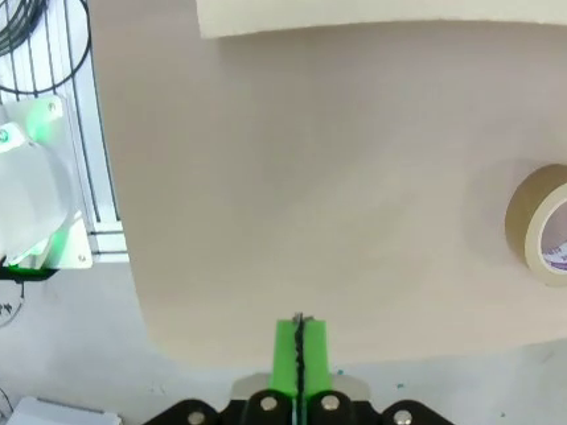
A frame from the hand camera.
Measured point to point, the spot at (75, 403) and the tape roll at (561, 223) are 187.6 cm apart.
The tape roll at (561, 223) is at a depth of 43.6 cm.
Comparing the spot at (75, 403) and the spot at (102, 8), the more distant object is the spot at (75, 403).
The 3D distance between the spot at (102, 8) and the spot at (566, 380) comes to 206.1 cm.
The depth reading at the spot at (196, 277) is 46.6 cm.
